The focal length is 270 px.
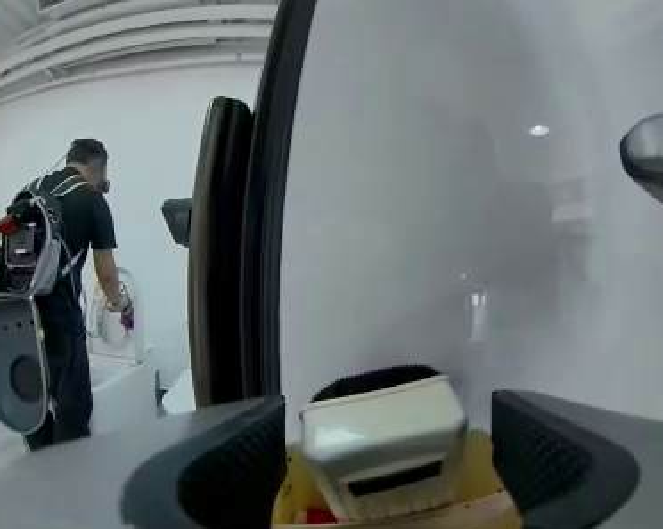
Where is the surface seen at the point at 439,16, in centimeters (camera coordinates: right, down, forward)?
(6.4, -16.6, 12.9)

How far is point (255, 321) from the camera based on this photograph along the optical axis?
0.124 meters

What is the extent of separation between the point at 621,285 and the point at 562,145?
0.132m

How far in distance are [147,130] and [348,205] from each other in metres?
2.593

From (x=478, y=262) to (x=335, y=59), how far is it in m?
0.140

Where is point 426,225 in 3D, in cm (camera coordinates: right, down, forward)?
(4.9, -2.0, 13.1)

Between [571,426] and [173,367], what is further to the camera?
[173,367]

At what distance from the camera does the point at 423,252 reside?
13.1 cm

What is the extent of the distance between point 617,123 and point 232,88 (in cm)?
230.7

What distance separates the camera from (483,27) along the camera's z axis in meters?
0.131

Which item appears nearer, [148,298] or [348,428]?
[348,428]

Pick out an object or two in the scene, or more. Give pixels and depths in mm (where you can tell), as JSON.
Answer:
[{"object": "backpack", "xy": [25, 243]}, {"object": "white eraser", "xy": [384, 447], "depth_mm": 77}]

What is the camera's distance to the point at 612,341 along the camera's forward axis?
150 mm

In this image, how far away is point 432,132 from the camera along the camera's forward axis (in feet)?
0.430

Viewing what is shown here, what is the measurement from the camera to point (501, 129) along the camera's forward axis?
135mm

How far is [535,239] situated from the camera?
13.7cm

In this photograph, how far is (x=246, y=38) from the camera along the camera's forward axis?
159.9cm
